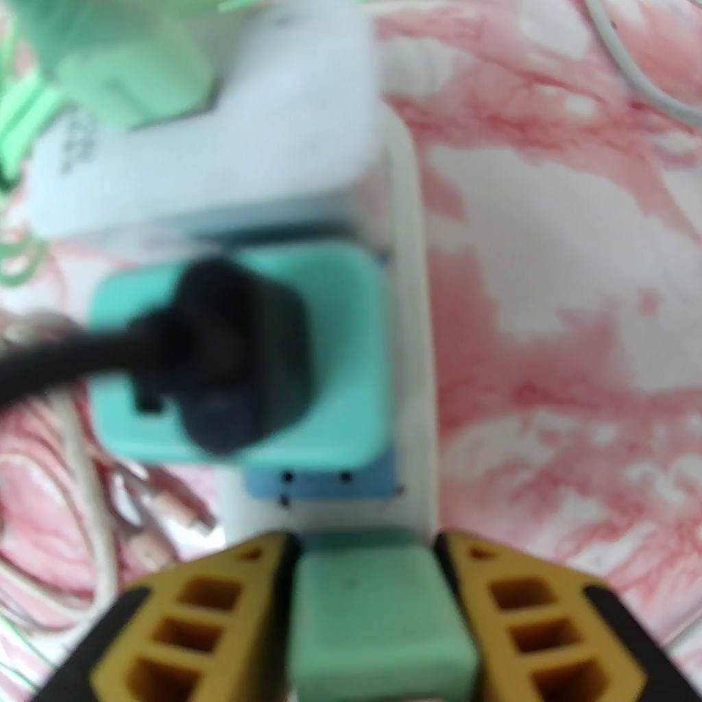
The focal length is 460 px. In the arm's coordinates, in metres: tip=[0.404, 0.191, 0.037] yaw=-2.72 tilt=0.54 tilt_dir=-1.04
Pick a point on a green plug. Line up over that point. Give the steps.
Green plug: at (381, 630)
Where the gripper would land: (378, 560)
Error right in the image ≈ 0.003 m
Error up in the image ≈ 0.007 m (measured in the arm's xy plane; from this camera angle, the point appears below the landing spot)
Image right, in the arm's axes = (cos(yaw), sin(yaw)) = (cos(-2.72), sin(-2.72)) = (-0.912, -0.409)
Image up, in the arm's axes = (-sin(yaw), cos(yaw)) = (0.409, -0.912)
Move = error right * image right + error up * image up = 0.003 * (-0.912, -0.409) + 0.007 * (0.409, -0.912) = (0.000, -0.008) m
Goal = tip + move = (0.404, 0.191) + (0.000, -0.008) = (0.404, 0.183) m
Length of the move = sqrt(0.000^2 + (-0.008)^2) = 0.008 m
Lined up already (within 0.02 m)? 0.008 < 0.02, so yes
